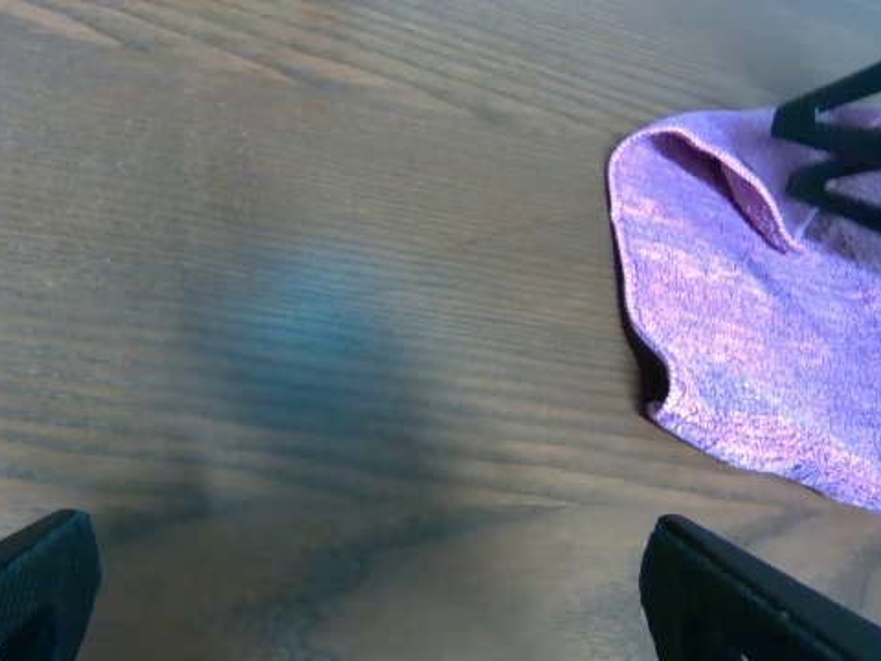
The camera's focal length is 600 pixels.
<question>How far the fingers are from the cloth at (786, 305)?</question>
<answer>~274mm</answer>
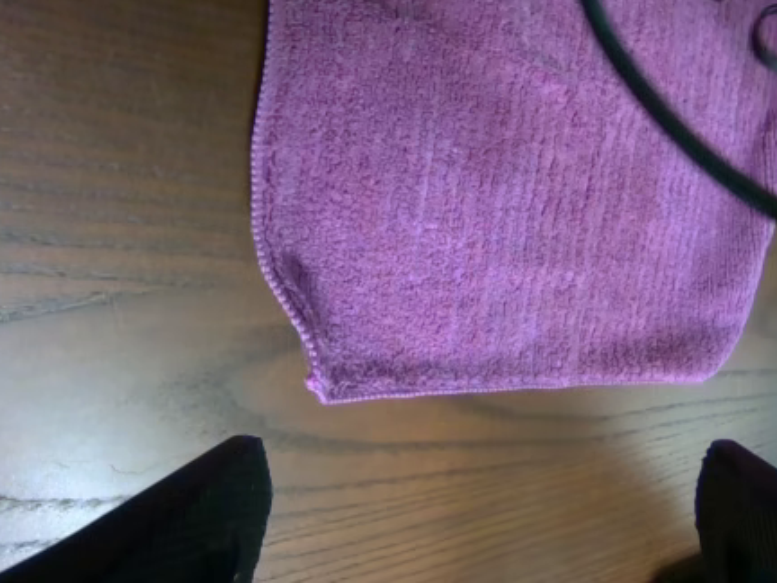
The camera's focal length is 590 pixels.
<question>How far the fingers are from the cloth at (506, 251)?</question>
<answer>~174mm</answer>
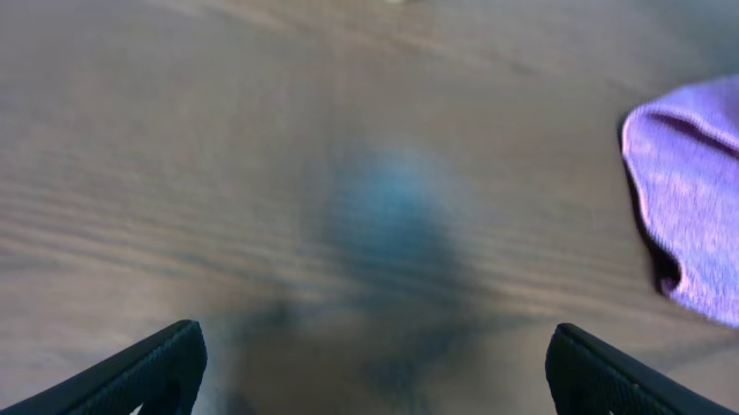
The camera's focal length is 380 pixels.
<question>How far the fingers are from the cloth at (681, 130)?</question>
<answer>~305mm</answer>
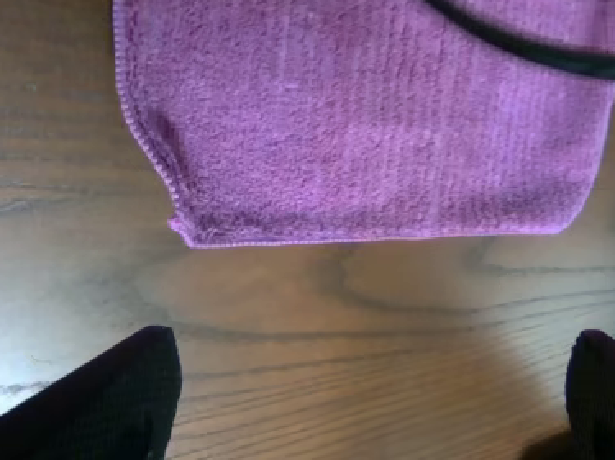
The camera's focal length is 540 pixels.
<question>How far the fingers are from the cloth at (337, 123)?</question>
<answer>~168mm</answer>
